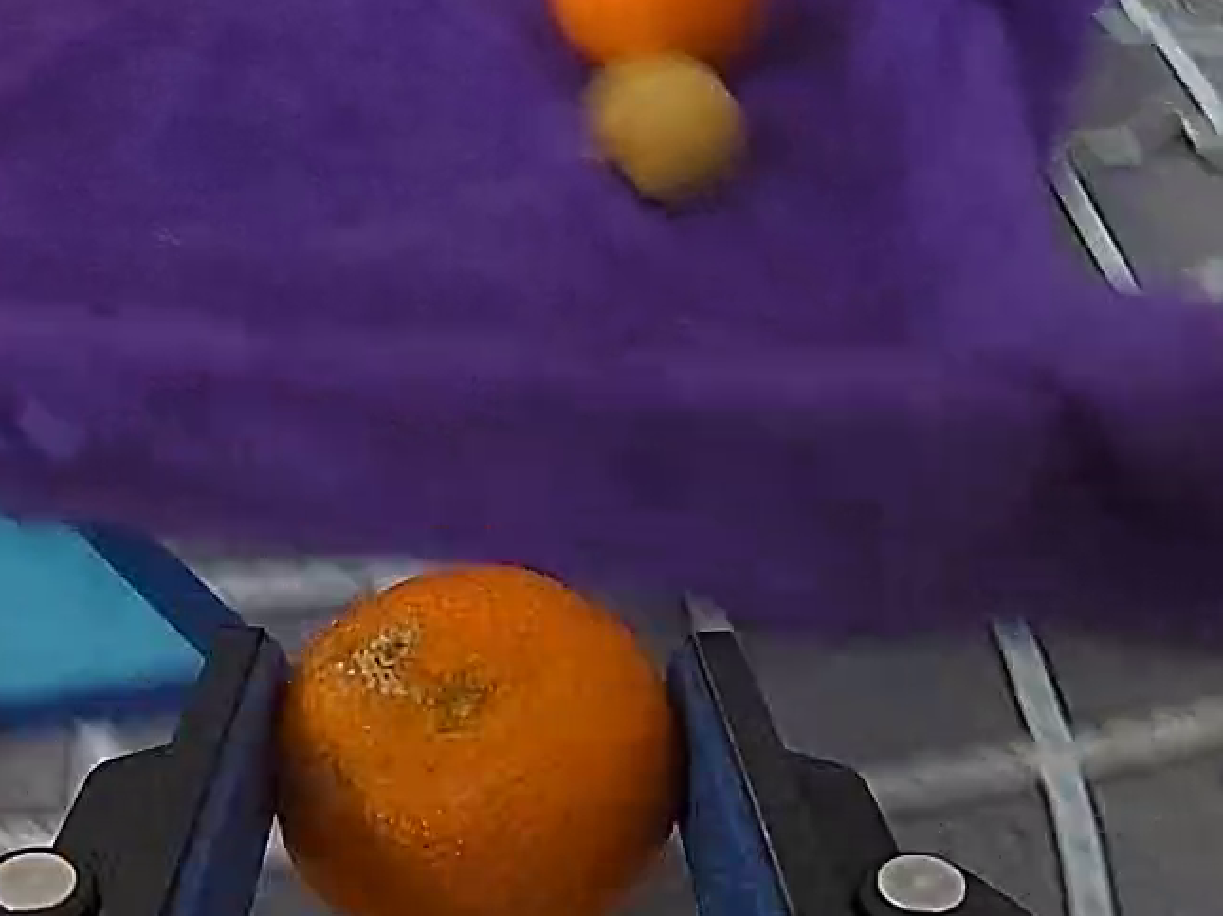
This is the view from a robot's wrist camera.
If the camera moved only as far as the small yellowish fruit at pixel (x=664, y=128) is away, would it still fall short of the large orange at pixel (x=478, y=763)?
No

Which way would a fan aimed from the small yellowish fruit at pixel (x=664, y=128) at the large orange at pixel (x=478, y=763) push the air, left or right as seen by the camera?
Left

If you reflected this image in a mirror held along its side edge, would the reflection show the small yellowish fruit at pixel (x=664, y=128) to the left or right of the large orange at pixel (x=478, y=763)?
Left

Advising a photographer using on-camera flash on two matching objects: which risks being overexposed, the small yellowish fruit at pixel (x=664, y=128) or the large orange at pixel (x=478, y=763)?
The large orange

